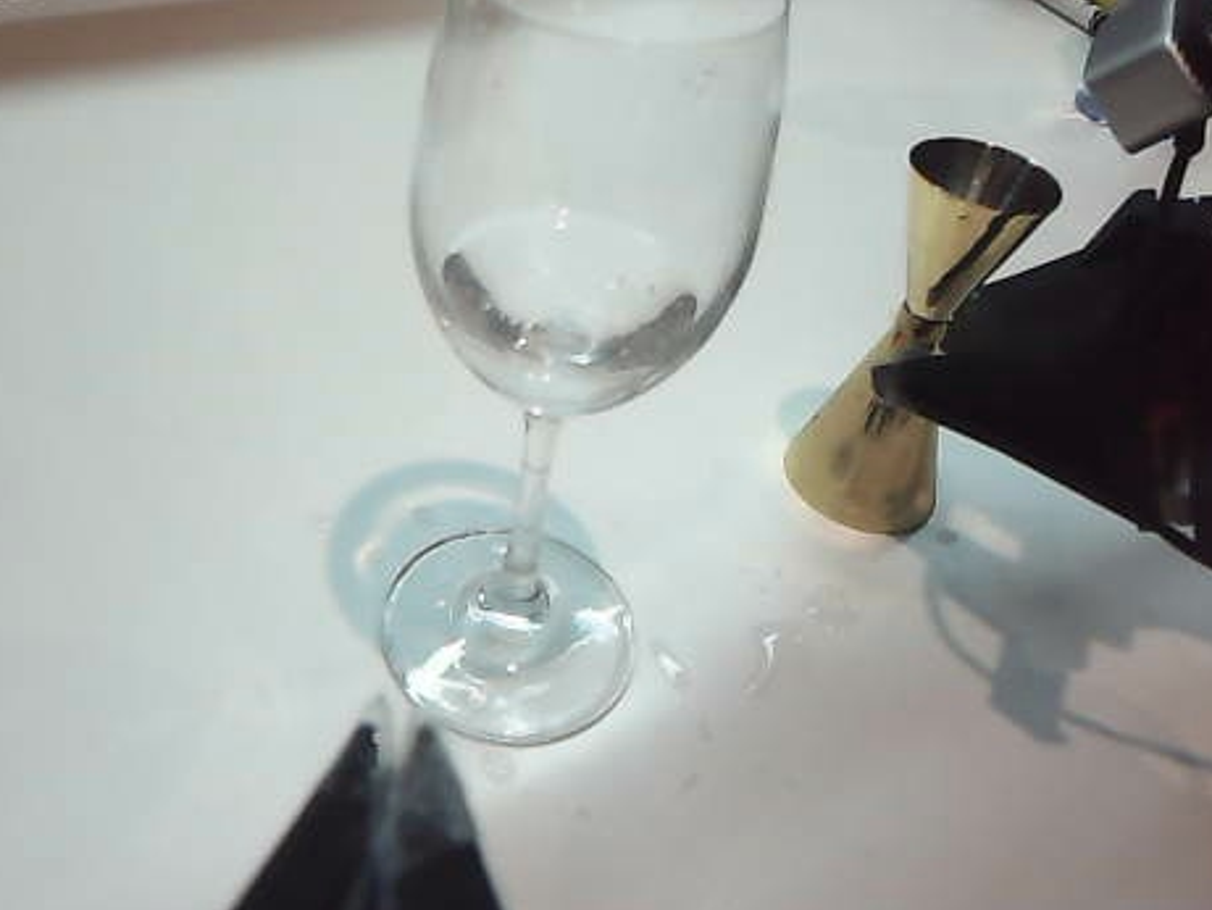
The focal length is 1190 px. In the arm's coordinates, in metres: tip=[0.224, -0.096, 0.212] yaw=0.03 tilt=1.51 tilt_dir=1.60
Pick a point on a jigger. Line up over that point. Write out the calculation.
Jigger: at (863, 461)
Going straight down, the gripper lands: below the image
Error right in the image ≈ 0.130 m
Error up in the image ≈ 0.243 m
Image right, in the arm's axes = (cos(yaw), sin(yaw)) = (cos(0.03), sin(0.03)) = (1.000, 0.030)
Image up, in the arm's axes = (-sin(yaw), cos(yaw)) = (-0.030, 1.000)
Move = error right × image right + error up × image up = 0.130 × (1.000, 0.030) + 0.243 × (-0.030, 1.000) = (0.123, 0.247) m
Target = tip + move = (0.224, -0.096) + (0.123, 0.247) = (0.347, 0.151) m
Distance to move = √(0.123² + 0.247²) = 0.276 m
Lined up before the move (within 0.02 m)? 0.276 ≥ 0.02, so no
